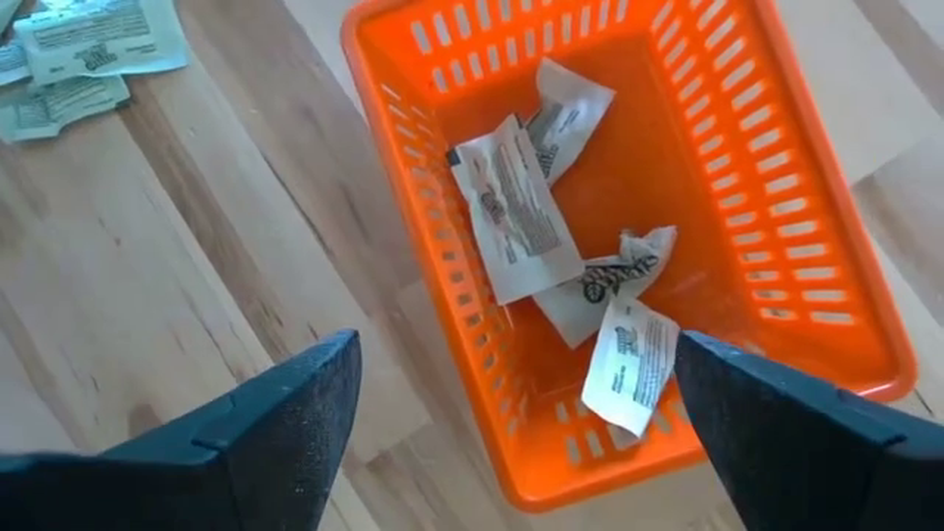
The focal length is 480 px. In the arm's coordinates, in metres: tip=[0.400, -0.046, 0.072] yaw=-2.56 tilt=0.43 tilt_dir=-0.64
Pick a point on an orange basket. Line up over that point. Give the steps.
Orange basket: at (705, 161)
Spot straight below the gripper: (535, 323)
Gap right in the image ≈ 0.062 m
Gap up in the image ≈ 0.060 m
Image right, in the arm's axes = (cos(yaw), sin(yaw)) = (cos(-2.56), sin(-2.56)) = (-0.836, -0.549)
Image up, in the arm's axes = (-sin(yaw), cos(yaw)) = (0.549, -0.836)
Move = gap right × image right + gap up × image up = 0.062 × (-0.836, -0.549) + 0.060 × (0.549, -0.836) = (-0.019, -0.084) m
Goal = tip + move = (0.400, -0.046) + (-0.019, -0.084) = (0.381, -0.130) m
Distance to move = √((-0.019)² + (-0.084)²) = 0.086 m
Already lined up (within 0.02 m)? 0.086 ≥ 0.02, so no
